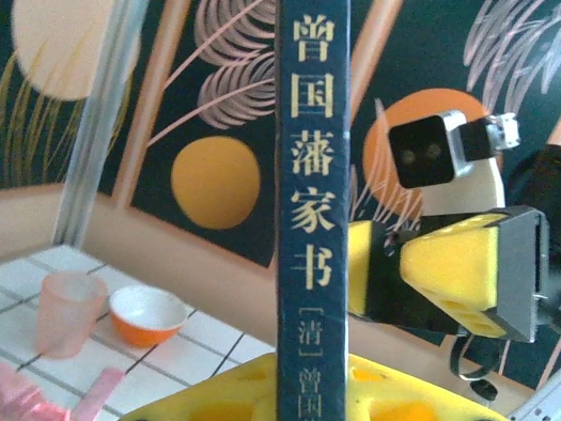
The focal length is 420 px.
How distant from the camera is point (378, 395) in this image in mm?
70

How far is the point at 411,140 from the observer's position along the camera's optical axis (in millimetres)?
256

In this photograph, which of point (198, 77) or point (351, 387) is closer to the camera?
point (351, 387)

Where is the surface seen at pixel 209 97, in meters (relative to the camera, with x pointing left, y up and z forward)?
(0.130, 0.209, 0.795)

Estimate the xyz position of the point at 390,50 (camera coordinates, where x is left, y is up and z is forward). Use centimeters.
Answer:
(-18.6, 26.9, 71.1)

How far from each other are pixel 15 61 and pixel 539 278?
2.357 feet

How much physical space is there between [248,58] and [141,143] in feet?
0.875

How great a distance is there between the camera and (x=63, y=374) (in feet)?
1.755

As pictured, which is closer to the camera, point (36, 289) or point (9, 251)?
point (36, 289)

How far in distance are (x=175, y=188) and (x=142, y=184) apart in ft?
0.231

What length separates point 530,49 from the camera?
0.668 metres

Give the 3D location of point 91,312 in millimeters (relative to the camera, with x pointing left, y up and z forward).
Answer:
(245, -132, 552)

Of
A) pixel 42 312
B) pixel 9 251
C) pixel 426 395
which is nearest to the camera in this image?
pixel 426 395

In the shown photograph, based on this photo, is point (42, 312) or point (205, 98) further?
point (205, 98)

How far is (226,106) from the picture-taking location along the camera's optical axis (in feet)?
2.594

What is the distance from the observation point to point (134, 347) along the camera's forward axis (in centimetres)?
62.9

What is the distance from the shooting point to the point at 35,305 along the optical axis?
0.641 metres

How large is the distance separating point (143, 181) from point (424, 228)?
70.0cm

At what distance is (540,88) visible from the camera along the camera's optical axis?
673 millimetres

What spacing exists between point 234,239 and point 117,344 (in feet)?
0.944

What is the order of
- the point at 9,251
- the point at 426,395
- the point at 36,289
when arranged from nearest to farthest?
the point at 426,395, the point at 36,289, the point at 9,251

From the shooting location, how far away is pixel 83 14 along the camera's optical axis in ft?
2.349

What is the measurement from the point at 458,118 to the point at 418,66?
20.36 inches
